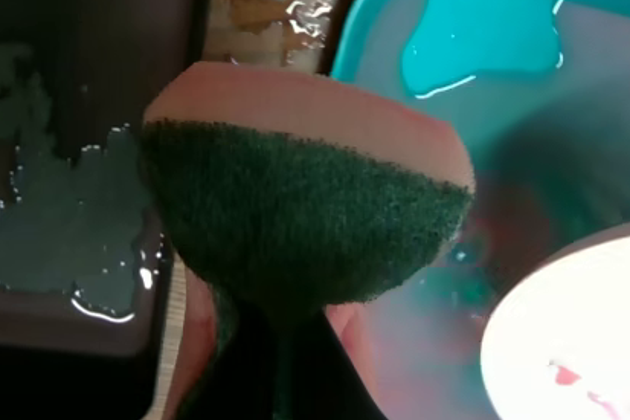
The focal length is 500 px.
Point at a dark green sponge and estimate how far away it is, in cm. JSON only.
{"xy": [305, 225], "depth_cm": 8.2}
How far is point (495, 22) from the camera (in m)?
0.220
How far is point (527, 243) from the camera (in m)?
0.261
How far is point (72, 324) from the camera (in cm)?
26.0
